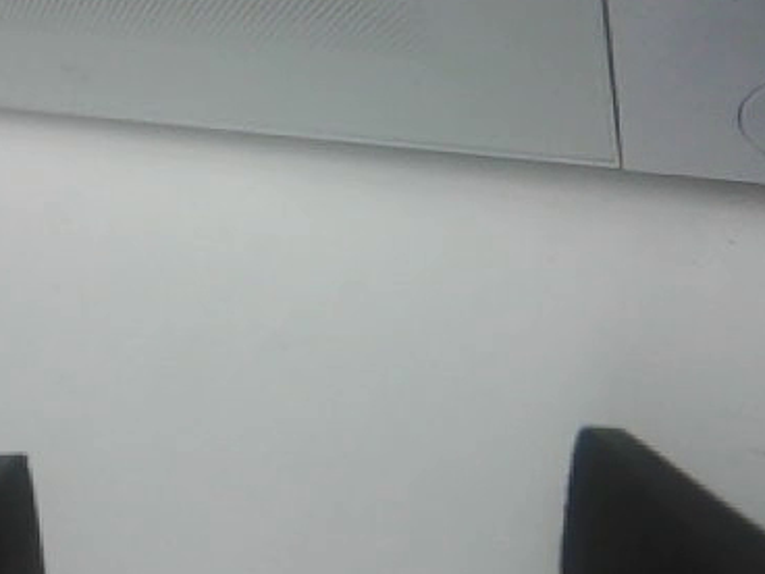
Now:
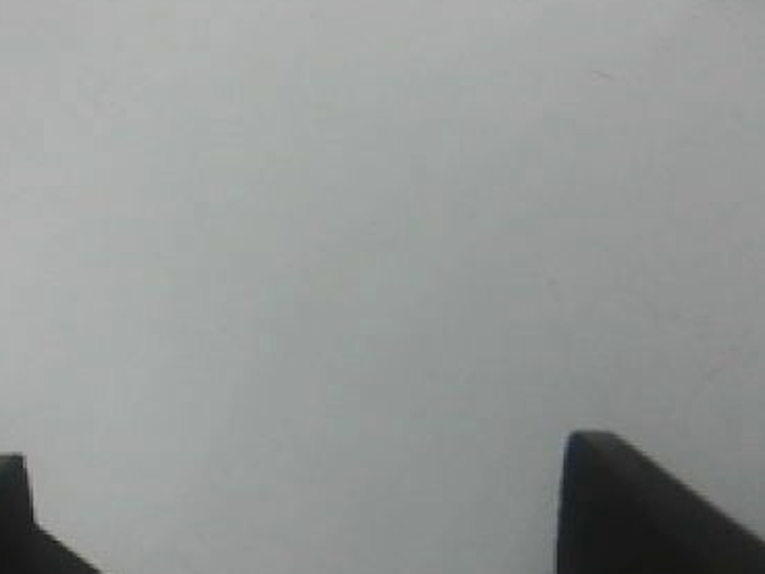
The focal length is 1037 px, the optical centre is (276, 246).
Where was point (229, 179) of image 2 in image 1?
out of view
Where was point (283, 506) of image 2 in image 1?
out of view
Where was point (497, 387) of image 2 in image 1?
out of view
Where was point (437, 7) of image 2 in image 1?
[479, 411]
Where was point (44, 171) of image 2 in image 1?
out of view
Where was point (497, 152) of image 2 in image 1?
out of view
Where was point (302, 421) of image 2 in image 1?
out of view
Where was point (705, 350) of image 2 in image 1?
out of view
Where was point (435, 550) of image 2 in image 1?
out of view
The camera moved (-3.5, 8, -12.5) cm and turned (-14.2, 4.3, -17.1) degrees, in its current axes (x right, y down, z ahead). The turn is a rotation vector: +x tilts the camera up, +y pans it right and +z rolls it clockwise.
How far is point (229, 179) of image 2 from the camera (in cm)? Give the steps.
Match in image 1: out of view, so can't triangulate
Depth by eye ≈ 39.1 cm
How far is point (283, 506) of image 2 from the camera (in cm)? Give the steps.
Match in image 1: out of view, so can't triangulate
Depth by eye ≈ 34.8 cm
